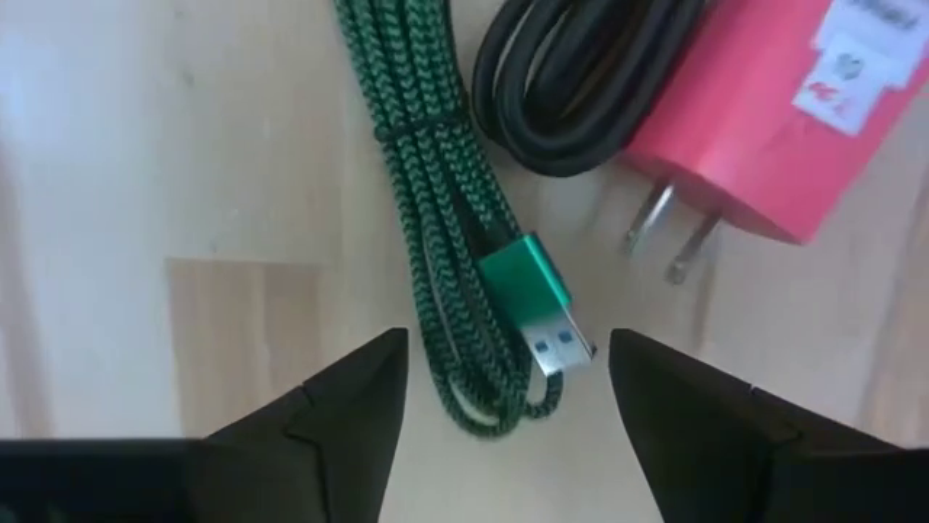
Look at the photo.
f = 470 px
Say the move that gets the fingers lined up with the green USB plug at pixel (536, 302). (Unit: centimetres) The offset is 0.4 cm right and 1.4 cm up.
What distance separates the green USB plug at pixel (536, 302) from the camera? (Unit: centimetres) Looks like 9.6 cm.
